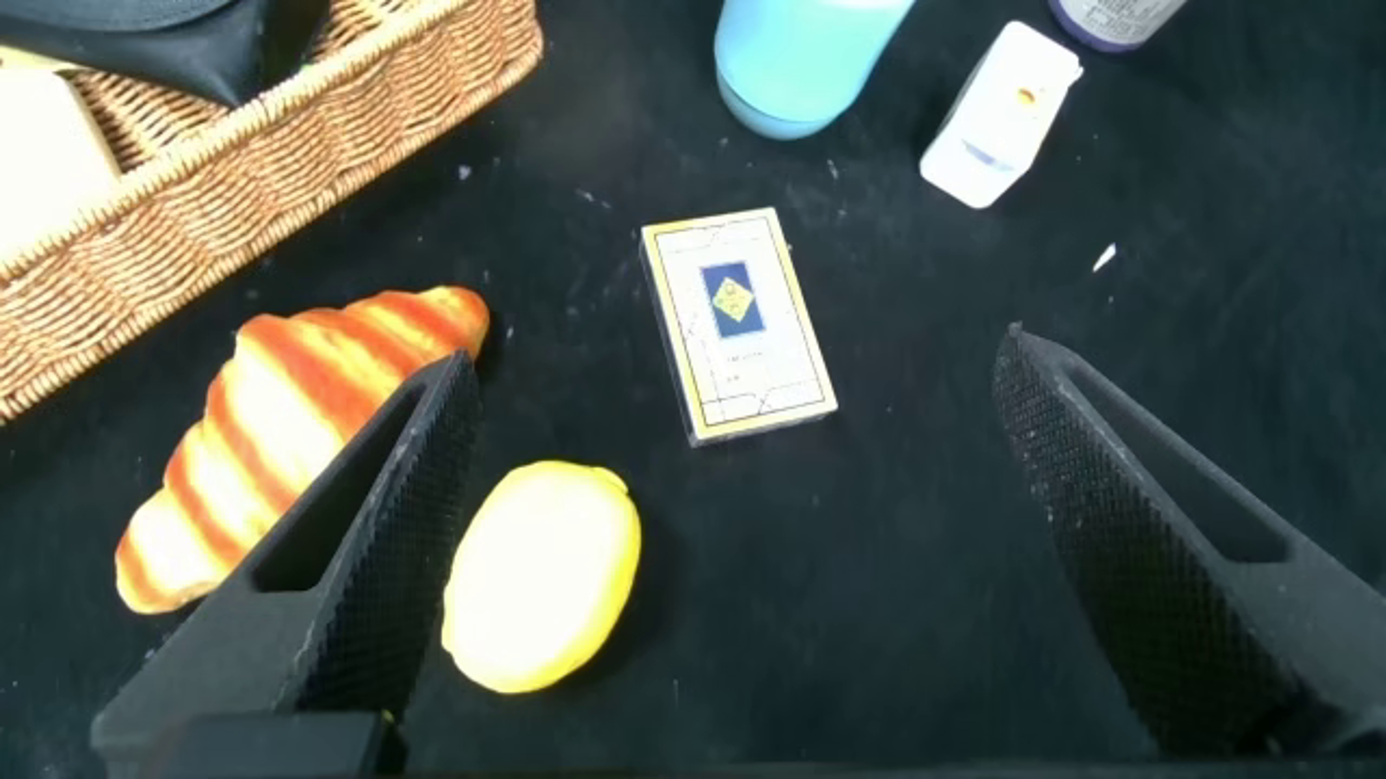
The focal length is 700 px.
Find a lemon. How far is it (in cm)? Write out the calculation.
Position in the image: (535, 593)
Endpoints: (485, 686), (595, 468)
Size in pixels = sqrt((595 - 485)^2 + (686 - 468)^2) = 244 px
Real size ≈ 7.6 cm
Depth = focal length * real size / size in pixels = 700 * 7.6 / 244 = 21.8 cm
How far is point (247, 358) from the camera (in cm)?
23.4
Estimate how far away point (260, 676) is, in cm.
6.1
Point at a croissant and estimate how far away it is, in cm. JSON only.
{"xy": [319, 364], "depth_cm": 23.5}
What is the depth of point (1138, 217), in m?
0.371
